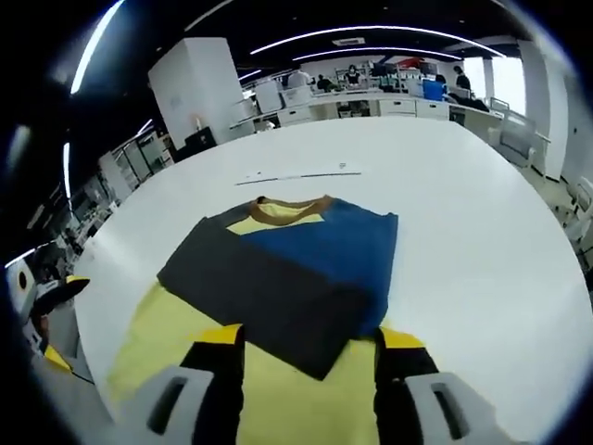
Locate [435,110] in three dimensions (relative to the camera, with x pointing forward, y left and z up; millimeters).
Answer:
(1385, -1347, 1324)

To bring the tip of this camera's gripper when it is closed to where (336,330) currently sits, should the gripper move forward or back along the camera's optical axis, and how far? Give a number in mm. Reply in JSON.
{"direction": "forward", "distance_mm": 21}

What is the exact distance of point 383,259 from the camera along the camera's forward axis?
0.608ft

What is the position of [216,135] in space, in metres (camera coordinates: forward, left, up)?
(2.116, 1.169, 1.332)

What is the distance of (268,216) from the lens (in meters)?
0.29

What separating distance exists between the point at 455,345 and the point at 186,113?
311.5 cm

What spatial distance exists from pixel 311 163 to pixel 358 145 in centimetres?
14.8

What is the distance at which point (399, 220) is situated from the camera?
0.754 feet

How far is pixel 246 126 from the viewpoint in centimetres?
248.6

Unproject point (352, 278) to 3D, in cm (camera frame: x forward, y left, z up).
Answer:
(17.9, -4.4, -3.9)

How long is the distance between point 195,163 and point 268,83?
1586 millimetres

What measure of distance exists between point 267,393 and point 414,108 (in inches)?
90.55

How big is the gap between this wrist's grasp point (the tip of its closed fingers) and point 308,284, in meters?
0.06

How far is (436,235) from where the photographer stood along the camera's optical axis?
19.6 cm

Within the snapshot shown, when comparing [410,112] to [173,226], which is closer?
[173,226]

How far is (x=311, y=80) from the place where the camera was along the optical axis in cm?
316.4

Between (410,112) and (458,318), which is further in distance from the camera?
(410,112)

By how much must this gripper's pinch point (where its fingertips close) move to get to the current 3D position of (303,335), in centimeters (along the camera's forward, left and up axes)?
(2.5, 1.3, -2.8)

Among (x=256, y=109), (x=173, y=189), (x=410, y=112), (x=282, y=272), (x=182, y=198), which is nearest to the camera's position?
(x=282, y=272)

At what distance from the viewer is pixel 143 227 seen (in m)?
0.45

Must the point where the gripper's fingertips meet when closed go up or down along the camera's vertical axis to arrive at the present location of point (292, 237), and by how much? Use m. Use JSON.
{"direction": "up", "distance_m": 0.055}

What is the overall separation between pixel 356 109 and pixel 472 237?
4.61m

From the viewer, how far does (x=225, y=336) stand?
0.09m

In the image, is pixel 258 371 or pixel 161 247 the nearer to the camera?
pixel 258 371

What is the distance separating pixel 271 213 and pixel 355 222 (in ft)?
0.42

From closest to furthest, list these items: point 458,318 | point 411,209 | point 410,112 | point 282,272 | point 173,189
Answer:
point 458,318 → point 282,272 → point 411,209 → point 173,189 → point 410,112

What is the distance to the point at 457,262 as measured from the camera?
0.537 ft
